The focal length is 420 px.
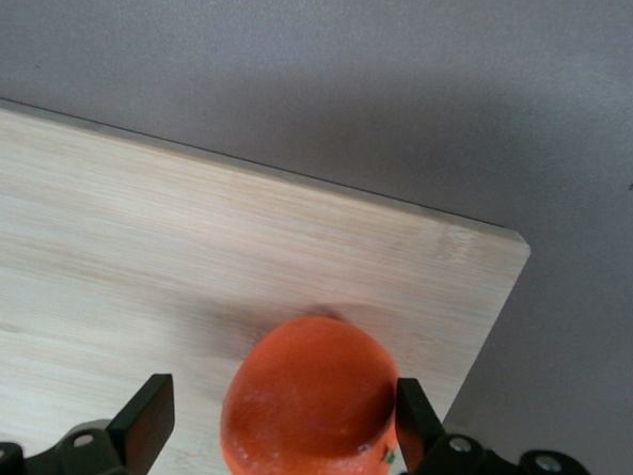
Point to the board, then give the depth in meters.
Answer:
(179,253), 0.178 meters

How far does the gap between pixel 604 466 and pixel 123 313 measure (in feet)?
0.908

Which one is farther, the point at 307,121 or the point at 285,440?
the point at 307,121

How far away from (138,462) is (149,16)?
0.155 m

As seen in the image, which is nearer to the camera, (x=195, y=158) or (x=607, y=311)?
(x=195, y=158)

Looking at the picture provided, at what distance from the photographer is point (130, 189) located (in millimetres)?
168

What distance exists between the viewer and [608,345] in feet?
0.667

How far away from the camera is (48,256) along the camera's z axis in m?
0.182

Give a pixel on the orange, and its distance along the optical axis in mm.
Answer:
(311,408), 134 mm

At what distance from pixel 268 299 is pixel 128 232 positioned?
67 millimetres

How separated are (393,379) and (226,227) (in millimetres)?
89

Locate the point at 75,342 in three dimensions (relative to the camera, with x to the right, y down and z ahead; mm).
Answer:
(-120, 52, 201)

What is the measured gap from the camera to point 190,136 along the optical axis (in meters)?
0.172

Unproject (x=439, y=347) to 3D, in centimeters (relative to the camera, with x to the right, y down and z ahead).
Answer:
(5.7, 5.1, 19.2)

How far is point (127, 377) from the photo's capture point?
0.682ft

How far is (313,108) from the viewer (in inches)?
6.53

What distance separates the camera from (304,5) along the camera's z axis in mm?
152

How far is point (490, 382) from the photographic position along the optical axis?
0.215 meters

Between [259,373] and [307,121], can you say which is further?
[307,121]
